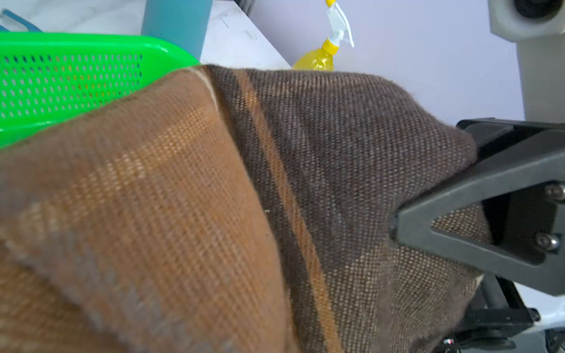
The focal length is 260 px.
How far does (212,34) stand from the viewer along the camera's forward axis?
60.7 centimetres

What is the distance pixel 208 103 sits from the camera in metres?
0.096

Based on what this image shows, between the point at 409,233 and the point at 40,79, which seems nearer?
the point at 409,233

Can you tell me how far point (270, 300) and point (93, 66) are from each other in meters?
0.350

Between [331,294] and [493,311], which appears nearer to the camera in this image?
[331,294]

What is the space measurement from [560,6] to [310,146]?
13.0 cm

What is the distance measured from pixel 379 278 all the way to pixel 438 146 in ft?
0.196

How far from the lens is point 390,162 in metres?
0.115

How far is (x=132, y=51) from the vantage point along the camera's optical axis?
1.030 feet

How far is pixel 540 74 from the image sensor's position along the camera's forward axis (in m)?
0.153

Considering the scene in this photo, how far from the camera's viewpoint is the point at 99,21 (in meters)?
0.442

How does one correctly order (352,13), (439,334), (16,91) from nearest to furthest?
1. (439,334)
2. (16,91)
3. (352,13)

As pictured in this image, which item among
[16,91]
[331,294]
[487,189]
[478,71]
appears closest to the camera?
[331,294]

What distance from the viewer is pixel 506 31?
0.148 metres

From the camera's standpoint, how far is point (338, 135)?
0.112 meters

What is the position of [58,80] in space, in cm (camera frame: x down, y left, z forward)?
(-10.4, 25.8, 27.5)

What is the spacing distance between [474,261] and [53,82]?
0.401 metres

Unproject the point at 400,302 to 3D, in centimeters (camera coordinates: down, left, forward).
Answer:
(5.4, -5.3, 12.6)

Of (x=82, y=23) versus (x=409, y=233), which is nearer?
(x=409, y=233)

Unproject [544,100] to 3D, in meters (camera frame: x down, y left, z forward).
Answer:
(-0.039, -0.141, 0.158)

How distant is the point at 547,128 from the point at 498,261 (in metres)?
0.066

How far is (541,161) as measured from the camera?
0.124 m

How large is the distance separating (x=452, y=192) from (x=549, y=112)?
89 mm
